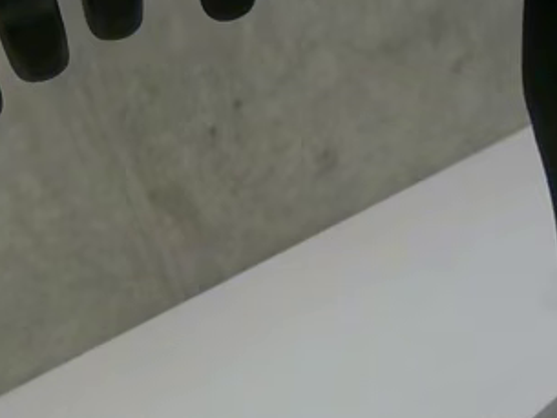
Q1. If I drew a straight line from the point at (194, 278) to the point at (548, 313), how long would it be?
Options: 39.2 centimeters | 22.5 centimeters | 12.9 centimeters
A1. 39.2 centimeters

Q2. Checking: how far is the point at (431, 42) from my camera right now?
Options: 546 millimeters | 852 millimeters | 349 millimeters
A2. 852 millimeters

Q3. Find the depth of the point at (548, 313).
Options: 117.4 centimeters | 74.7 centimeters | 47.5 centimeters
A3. 47.5 centimeters

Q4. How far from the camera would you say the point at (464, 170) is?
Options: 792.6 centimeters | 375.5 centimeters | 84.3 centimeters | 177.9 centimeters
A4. 84.3 centimeters

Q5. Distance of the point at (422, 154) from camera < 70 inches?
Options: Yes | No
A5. Yes

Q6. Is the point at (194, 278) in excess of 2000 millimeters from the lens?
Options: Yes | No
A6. No

